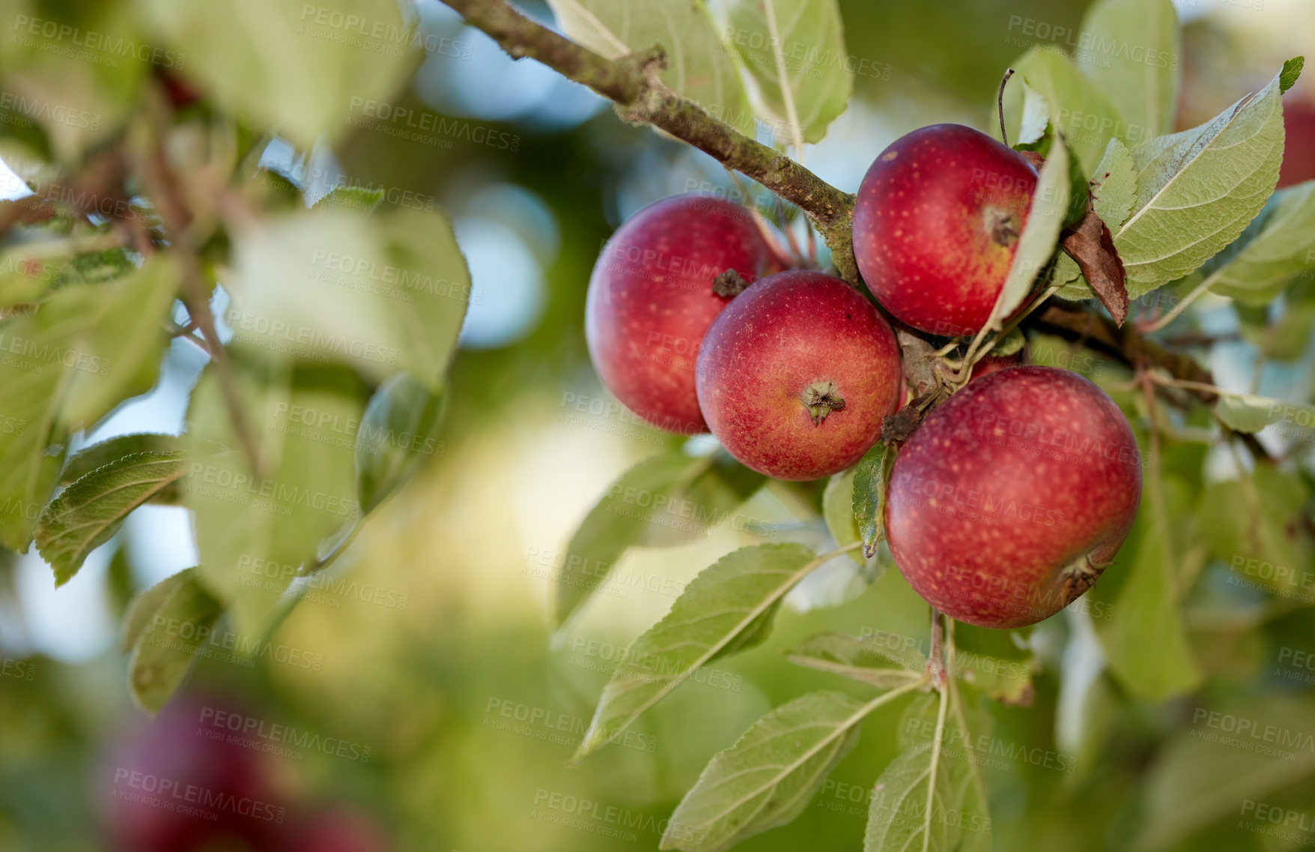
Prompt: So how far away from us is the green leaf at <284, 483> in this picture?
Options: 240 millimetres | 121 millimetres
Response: 240 millimetres

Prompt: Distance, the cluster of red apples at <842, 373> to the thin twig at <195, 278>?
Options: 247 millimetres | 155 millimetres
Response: 155 millimetres

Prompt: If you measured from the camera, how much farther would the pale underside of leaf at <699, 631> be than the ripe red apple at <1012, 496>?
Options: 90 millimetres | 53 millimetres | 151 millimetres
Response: 53 millimetres

